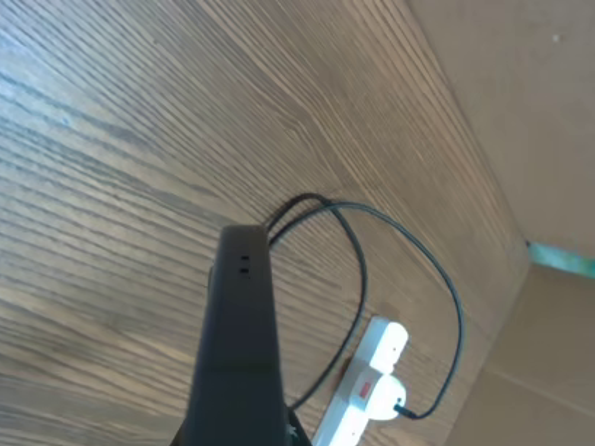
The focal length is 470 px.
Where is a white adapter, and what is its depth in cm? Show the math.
Location: (370, 392)
Edges: (338, 389), (394, 416)
Apparent span = sqrt((394 - 338)^2 + (416 - 389)^2) = 62 px
Actual span ≈ 6.7 cm
Distance from the camera = focal length * actual span / apparent span = 470 * 6.7 / 62 = 50.8 cm
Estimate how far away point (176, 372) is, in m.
0.380
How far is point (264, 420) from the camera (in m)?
0.075
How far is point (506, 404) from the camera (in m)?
0.784
